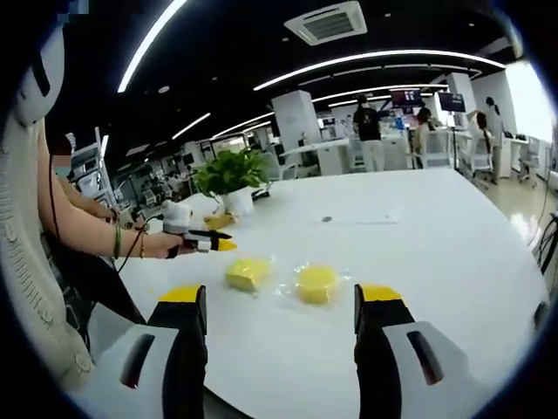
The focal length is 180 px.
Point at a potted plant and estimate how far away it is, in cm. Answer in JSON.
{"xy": [225, 178], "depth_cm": 74.2}
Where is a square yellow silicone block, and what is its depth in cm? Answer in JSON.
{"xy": [247, 274], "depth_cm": 40.0}
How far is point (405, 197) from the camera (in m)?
0.608
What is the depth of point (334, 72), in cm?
406.4
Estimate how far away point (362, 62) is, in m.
3.358
